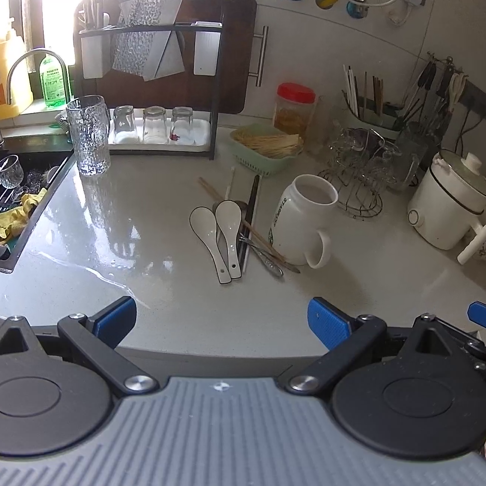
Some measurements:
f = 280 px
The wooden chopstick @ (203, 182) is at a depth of 549 mm.
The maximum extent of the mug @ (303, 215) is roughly 141 mm.
